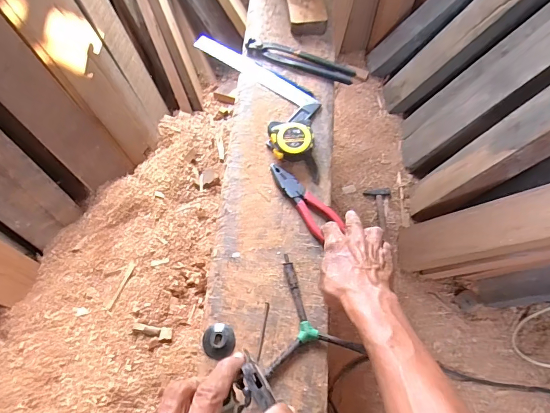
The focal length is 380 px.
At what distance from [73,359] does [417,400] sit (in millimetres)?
657

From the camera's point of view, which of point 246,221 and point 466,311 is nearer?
point 246,221

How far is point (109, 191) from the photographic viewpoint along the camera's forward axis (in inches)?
36.78

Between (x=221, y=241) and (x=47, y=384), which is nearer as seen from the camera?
(x=221, y=241)

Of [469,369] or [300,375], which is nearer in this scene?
[300,375]

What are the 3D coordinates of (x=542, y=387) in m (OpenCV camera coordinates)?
(0.735, 0.498, 1.037)

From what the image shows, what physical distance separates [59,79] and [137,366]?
61.7cm

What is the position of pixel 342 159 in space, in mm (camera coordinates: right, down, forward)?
(236, -165, 1318)

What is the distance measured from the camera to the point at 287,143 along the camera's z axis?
61.1 centimetres

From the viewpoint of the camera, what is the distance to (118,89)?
93.4 centimetres

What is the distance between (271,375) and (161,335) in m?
0.341

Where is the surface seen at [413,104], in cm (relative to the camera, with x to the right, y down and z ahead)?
(47.8, -35.2, 129.9)

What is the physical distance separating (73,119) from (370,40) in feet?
3.544

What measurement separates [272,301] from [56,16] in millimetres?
724

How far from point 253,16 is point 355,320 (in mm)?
678

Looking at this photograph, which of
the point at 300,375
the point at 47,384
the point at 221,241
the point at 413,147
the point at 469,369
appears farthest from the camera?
the point at 413,147

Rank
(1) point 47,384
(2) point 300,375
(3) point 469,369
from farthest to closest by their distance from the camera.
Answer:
(3) point 469,369
(1) point 47,384
(2) point 300,375

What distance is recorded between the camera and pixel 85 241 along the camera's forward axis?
883mm

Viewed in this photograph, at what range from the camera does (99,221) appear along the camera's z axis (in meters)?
0.906

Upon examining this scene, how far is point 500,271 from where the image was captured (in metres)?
1.027

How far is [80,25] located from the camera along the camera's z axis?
818 millimetres

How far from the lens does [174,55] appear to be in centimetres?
114.1

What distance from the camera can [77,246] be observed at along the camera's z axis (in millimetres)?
877
